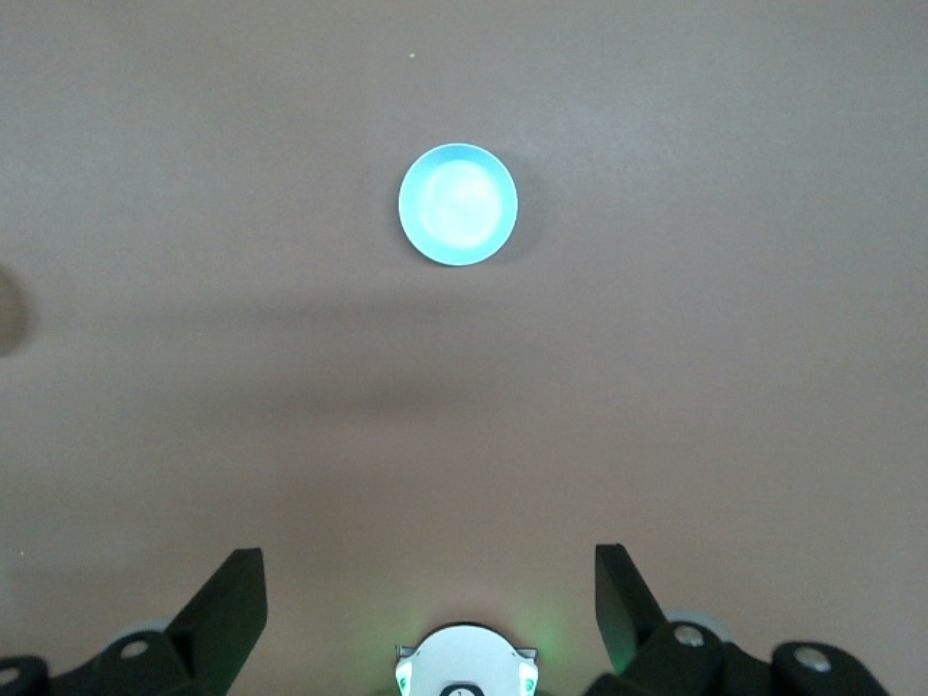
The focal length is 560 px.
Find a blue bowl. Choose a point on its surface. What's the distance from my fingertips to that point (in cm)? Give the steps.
Where the fingertips would meet: at (430, 554), depth ≈ 16.4 cm
Blue bowl: at (458, 203), depth ≈ 59.6 cm
Ahead = object depth - fingertip depth = 59.6 - 16.4 = 43.2 cm
Right of the fingertips ≈ 0.1 cm
Down from the fingertips ≈ -21.5 cm
Distance = √(ahead² + right² + down²) = √(43.2² + 0.1² + (-21.5)²) = 48.3 cm
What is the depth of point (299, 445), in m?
0.689
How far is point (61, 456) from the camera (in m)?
0.711
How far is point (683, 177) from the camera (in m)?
0.585
